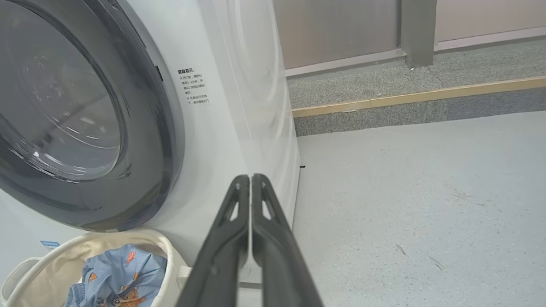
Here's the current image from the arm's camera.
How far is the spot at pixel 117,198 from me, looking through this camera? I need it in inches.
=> 18.0
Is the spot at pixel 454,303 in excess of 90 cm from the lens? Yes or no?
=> no
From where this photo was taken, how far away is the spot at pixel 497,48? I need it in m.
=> 1.110
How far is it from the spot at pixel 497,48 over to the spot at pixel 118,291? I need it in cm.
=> 142.7
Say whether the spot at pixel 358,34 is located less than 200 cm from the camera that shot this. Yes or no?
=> yes
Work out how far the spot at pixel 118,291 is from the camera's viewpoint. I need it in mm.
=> 418
